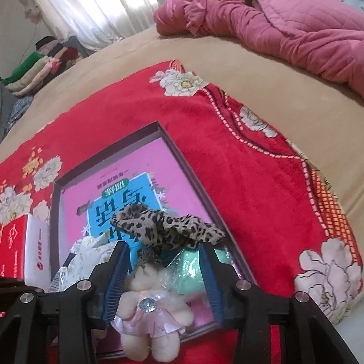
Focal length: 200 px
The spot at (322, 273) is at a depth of 14.9 cm.
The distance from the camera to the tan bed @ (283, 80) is 36.8 cm.
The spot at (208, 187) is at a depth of 24.8 cm.
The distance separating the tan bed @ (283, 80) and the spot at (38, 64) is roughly 193.7 cm.
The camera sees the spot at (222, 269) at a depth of 9.2 cm.
